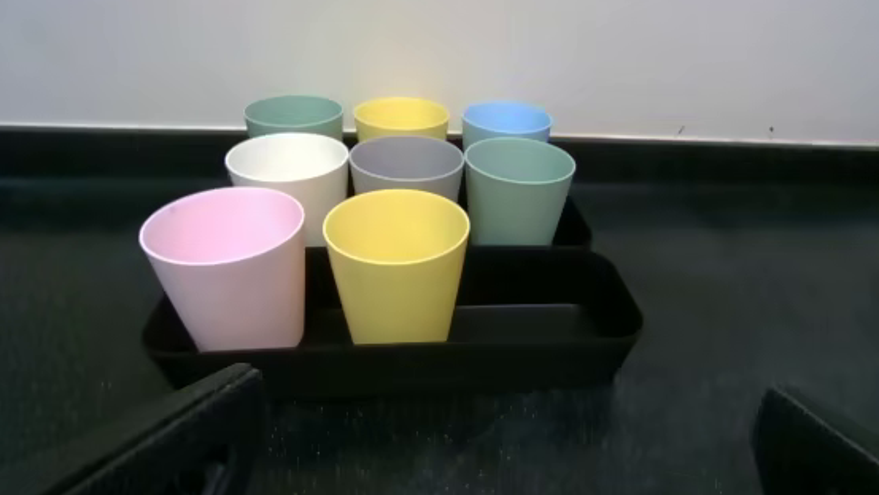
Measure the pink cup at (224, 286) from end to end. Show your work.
Physical span ≈ 8.8 cm
Edge pixels: (224, 188), (224, 349)
Apparent span = 349 - 188 = 161 px
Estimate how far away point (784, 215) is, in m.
0.509
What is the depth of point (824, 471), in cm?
7.8
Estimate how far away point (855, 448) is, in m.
0.072
